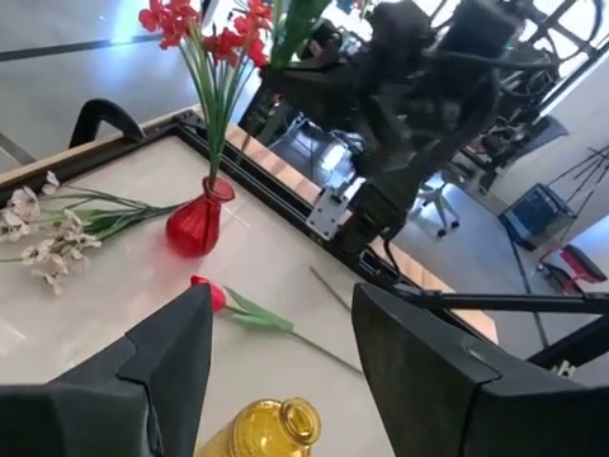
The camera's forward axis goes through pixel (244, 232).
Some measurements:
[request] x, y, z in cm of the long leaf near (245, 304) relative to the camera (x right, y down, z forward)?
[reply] (0.1, 9.2, 52.7)
